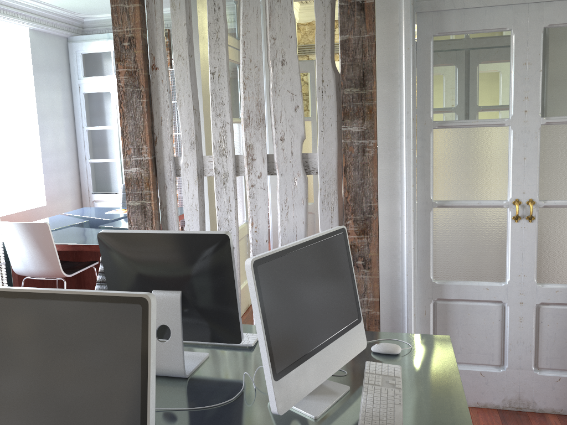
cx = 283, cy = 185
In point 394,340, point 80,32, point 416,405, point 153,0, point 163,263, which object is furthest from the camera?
point 80,32

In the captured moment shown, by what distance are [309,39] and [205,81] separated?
10.7 ft

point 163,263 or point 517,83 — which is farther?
point 517,83

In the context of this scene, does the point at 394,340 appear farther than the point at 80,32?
No

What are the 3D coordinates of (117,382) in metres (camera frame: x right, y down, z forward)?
(-0.35, 0.42, 1.03)

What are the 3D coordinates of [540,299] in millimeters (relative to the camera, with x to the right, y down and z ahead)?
(1309, 585, 2501)

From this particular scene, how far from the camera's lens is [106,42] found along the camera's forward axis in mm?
6258

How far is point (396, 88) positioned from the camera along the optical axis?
2.48m

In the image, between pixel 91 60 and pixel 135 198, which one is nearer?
pixel 135 198

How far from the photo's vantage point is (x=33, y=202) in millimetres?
6021

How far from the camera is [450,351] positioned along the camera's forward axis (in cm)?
175

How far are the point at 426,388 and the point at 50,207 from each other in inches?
222

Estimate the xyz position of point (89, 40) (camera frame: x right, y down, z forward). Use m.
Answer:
(-2.49, -1.86, 6.32)

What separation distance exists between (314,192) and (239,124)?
1350 mm

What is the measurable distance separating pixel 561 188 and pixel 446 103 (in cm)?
70

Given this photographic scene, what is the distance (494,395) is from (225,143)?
1.99 m

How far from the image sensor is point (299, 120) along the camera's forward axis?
2.65 meters

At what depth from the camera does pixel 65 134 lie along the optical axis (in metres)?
6.34

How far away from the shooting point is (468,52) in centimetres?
244

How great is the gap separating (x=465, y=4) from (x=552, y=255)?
132cm

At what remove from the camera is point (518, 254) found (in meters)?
2.49

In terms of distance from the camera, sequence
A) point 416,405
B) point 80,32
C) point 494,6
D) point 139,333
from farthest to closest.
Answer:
point 80,32, point 494,6, point 416,405, point 139,333

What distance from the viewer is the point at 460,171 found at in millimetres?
2520
